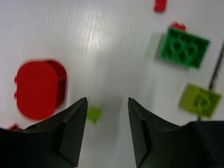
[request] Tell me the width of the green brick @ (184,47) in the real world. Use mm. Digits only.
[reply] 31
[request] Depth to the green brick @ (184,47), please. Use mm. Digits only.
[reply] 142
